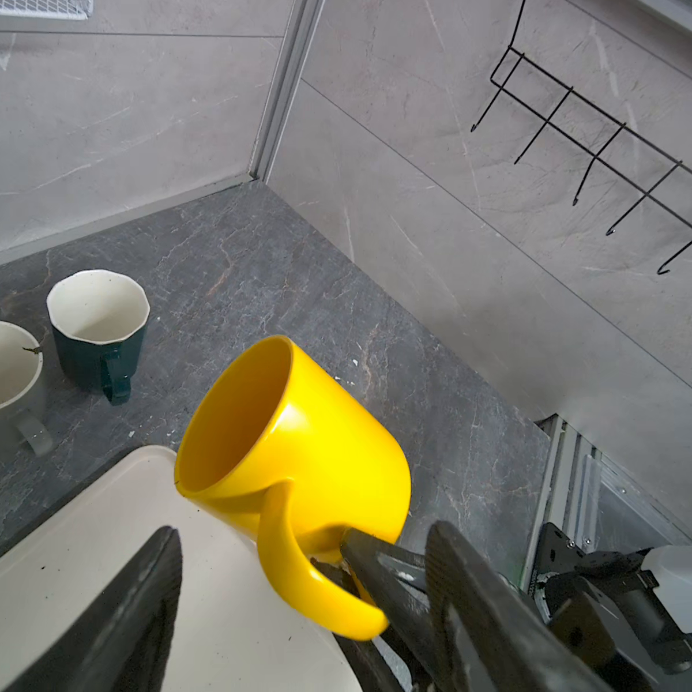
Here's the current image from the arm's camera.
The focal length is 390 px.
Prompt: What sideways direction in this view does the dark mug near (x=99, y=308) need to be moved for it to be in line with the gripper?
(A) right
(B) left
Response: A

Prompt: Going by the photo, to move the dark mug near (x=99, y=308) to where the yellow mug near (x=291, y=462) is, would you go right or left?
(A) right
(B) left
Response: A

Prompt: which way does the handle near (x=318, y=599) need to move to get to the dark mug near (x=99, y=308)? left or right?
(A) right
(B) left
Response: B

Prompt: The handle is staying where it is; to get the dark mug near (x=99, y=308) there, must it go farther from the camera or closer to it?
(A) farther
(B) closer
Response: B

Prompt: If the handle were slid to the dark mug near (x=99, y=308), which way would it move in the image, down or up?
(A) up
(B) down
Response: A

